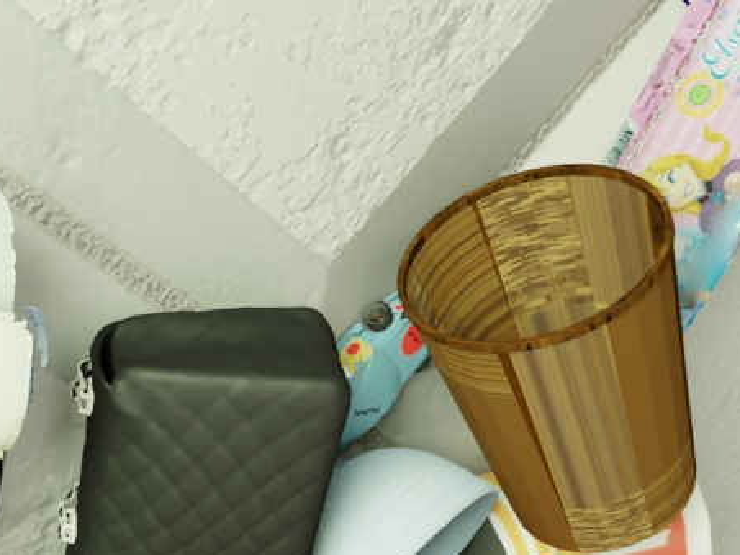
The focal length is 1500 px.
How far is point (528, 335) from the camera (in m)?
0.70
